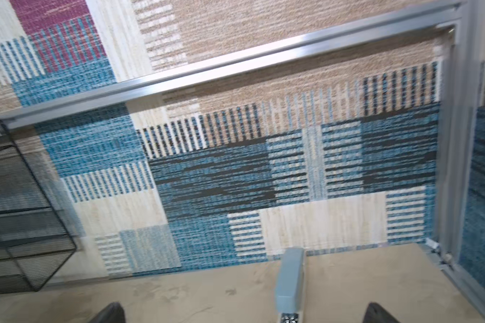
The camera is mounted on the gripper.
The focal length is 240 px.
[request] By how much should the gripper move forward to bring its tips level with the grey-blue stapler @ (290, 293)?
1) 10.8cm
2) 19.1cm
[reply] 2) 19.1cm
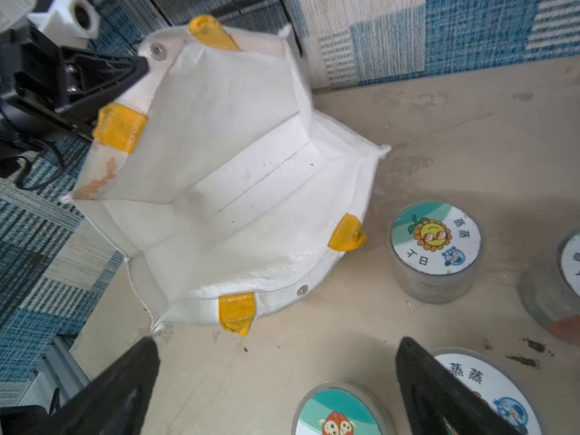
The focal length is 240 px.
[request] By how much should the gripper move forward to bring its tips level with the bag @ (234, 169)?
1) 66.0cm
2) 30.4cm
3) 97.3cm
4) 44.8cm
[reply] 2) 30.4cm
